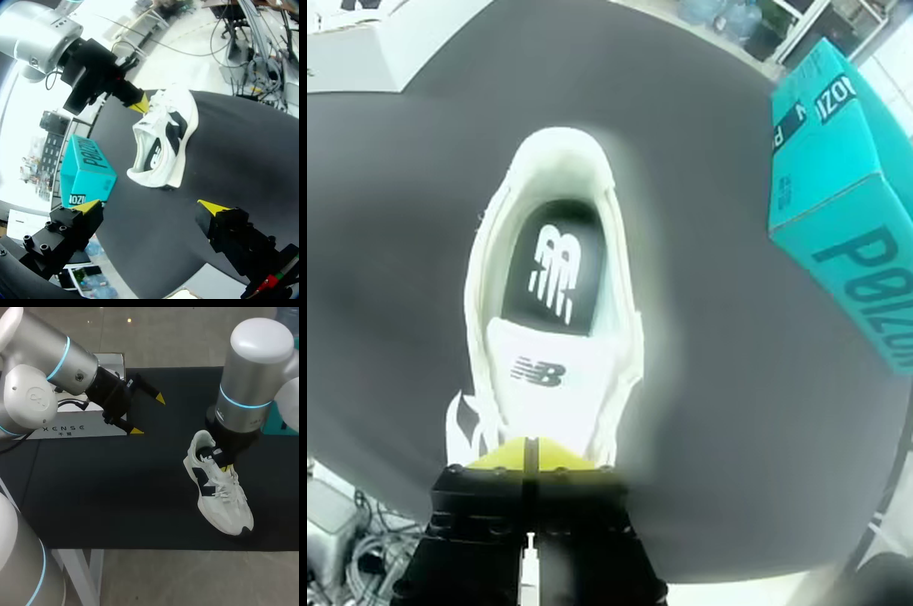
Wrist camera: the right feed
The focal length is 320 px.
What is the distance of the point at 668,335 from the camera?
0.833 ft

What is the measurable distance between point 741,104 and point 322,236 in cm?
51.2

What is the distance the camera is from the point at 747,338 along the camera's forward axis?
0.275 metres

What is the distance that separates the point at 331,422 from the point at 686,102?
0.486 m

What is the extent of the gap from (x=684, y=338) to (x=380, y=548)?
106.3 centimetres

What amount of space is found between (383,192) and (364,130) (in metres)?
0.094

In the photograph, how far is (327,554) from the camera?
15.14 inches

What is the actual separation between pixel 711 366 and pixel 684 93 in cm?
30.8

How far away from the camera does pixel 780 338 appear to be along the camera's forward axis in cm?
28.8

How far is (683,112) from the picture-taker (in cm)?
30.7

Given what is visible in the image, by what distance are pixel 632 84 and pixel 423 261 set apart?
0.958ft

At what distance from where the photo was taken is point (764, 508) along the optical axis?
260mm

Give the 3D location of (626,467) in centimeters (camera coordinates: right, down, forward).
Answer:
(1.9, 12.9, 22.8)

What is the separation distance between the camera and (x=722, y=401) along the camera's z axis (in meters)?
0.259

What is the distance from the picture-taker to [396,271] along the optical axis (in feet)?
0.673

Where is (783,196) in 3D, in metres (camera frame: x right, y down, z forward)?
(0.189, -0.111, 0.285)

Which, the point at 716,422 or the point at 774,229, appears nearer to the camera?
the point at 716,422

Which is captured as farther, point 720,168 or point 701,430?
point 720,168

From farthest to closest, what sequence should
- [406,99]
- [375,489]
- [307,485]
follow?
[307,485] > [406,99] > [375,489]

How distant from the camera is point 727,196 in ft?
0.977

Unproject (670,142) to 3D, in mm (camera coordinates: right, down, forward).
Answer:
(69, -161, 291)

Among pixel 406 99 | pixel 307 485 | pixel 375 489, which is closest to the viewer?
pixel 375 489
